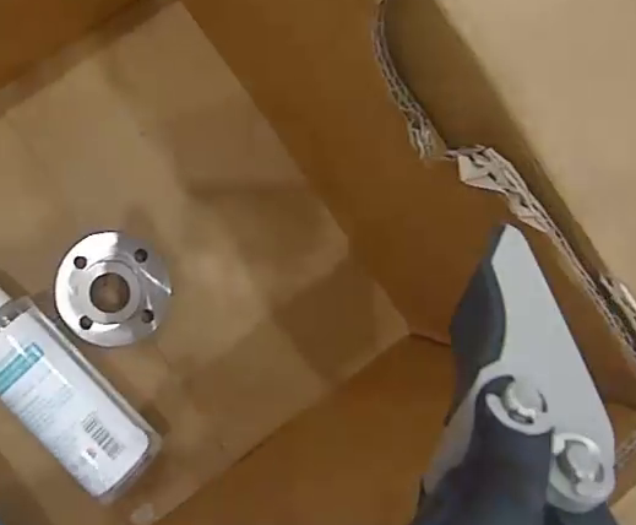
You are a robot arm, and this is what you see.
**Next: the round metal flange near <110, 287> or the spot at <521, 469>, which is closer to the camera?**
spot at <521, 469>

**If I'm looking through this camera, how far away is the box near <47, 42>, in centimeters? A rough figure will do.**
25

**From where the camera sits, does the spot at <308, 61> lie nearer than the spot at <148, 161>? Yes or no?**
yes

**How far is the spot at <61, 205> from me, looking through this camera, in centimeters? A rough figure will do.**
27

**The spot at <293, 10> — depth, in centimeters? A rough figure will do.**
20

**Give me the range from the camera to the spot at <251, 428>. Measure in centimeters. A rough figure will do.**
31

